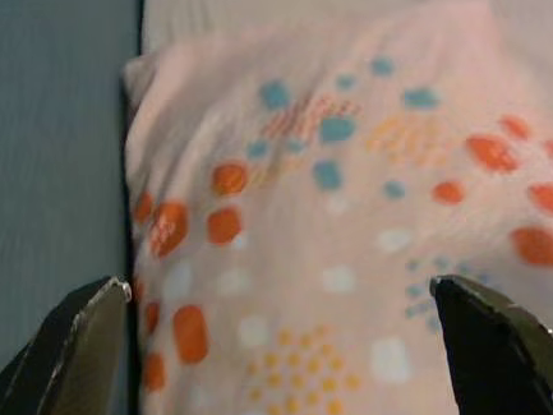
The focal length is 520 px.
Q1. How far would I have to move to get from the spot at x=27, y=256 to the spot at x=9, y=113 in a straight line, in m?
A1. 0.066

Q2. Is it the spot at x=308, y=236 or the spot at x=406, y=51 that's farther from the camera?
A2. spot at x=406, y=51

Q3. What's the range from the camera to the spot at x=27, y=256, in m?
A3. 0.225

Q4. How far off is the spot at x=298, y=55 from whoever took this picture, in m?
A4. 0.470

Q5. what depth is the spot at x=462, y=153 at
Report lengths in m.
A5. 0.368

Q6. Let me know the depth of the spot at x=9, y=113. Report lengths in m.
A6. 0.235

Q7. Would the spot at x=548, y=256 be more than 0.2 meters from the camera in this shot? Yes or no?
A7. Yes.

